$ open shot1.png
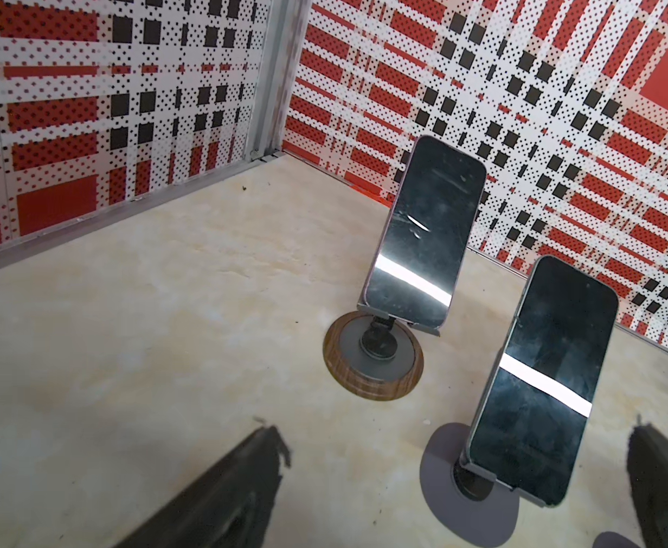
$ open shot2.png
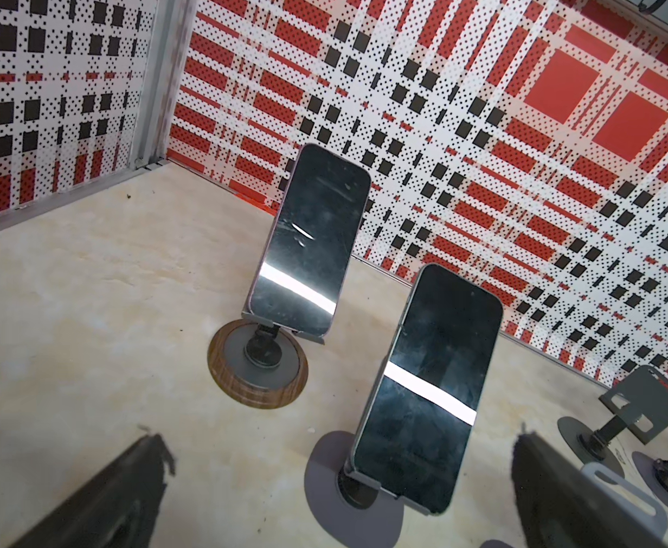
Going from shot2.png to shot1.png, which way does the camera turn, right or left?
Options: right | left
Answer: left
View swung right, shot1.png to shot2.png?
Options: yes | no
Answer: yes
